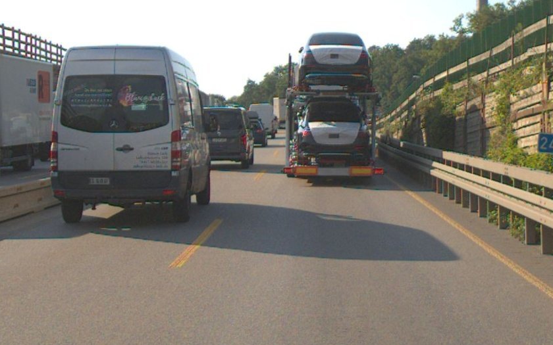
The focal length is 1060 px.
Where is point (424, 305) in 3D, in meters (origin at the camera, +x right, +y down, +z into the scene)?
(1.24, 1.07, 8.93)

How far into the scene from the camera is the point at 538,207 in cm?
1298

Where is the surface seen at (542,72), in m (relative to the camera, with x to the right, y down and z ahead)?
(4.76, -1.70, 18.69)

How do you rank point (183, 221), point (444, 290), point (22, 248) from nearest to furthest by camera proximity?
1. point (444, 290)
2. point (22, 248)
3. point (183, 221)

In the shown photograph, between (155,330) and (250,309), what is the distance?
1104 mm

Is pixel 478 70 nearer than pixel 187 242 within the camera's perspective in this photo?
No

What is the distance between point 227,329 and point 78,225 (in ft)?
29.0

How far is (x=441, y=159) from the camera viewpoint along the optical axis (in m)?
24.8

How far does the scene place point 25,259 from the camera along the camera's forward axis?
1221 centimetres

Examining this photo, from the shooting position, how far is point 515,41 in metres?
21.8

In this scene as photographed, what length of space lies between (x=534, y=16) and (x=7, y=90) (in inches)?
623

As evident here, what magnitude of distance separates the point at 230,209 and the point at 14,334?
11.1 metres

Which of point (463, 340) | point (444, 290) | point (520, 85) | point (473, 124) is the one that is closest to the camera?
point (463, 340)

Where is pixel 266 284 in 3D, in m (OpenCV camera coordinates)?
(-0.08, 1.01, 10.14)

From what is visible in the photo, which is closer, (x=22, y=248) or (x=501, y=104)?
(x=22, y=248)

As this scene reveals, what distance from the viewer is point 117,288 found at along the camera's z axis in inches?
390

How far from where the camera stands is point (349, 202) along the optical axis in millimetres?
20493

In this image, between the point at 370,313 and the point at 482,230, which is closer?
the point at 370,313

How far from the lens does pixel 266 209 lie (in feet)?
62.4

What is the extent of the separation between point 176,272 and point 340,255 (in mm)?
2174

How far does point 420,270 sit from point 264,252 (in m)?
2.31

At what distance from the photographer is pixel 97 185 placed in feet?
49.4

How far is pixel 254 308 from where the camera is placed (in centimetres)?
893
